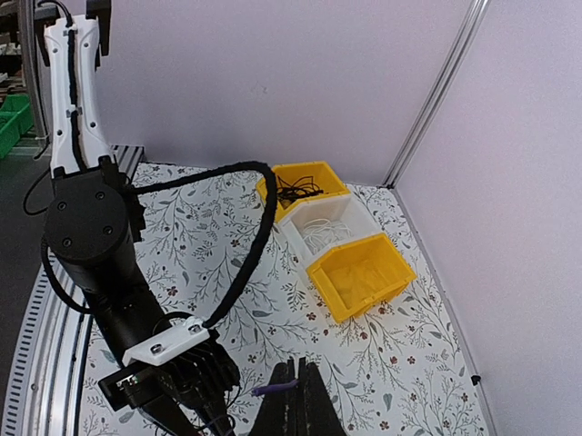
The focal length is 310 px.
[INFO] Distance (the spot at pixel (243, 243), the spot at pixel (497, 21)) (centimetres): 76.5
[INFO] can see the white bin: yep
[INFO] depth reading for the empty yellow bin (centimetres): 62.3
